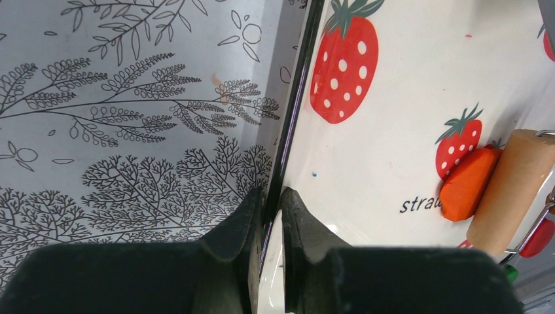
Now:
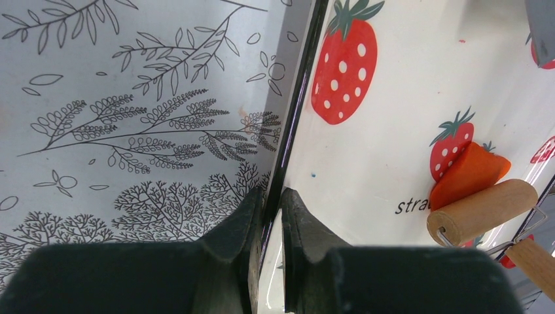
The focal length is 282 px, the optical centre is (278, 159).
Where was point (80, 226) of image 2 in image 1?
[46, 203]
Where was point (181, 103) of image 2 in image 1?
[146, 69]
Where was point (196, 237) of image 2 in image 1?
[176, 217]
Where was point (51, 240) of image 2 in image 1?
[16, 217]
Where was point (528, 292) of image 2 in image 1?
[548, 283]
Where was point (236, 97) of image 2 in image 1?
[208, 63]
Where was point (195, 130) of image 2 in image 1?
[164, 99]
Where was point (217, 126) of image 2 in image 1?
[189, 95]
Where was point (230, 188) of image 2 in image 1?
[209, 164]
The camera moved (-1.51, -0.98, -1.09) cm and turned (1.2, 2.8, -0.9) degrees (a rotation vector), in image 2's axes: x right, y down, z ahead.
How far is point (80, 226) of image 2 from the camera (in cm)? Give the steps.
Match in image 1: (46, 203)
Lens distortion: small
With the camera's turn undone = (46, 203) rotated by (-1.2, -2.8, 0.9) degrees = (20, 207)
Disparity in x = 20 - 80 = -60 px
Pixels from centre = 20 - 278 = -258 px
Depth = (focal length × move right - pixels from centre × move ahead) / disparity = (282 × (-1.51) - (-258) × (-1.09)) / (-60) = (-425.82 - 281.22) / (-60) = -707.04 / (-60) = 11.8 cm
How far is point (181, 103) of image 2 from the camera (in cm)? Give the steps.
Match in image 1: (146, 69)
Lens distortion: small
With the camera's turn undone = (146, 69) rotated by (-1.2, -2.8, 0.9) degrees = (131, 71)
Disparity in x = 131 - 181 = -50 px
Pixels from centre = 131 - 278 = -147 px
Depth = (focal length × move right - pixels from centre × move ahead) / disparity = (282 × (-1.51) - (-147) × (-1.09)) / (-50) = (-425.82 - 160.23) / (-50) = -586.05 / (-50) = 11.7 cm
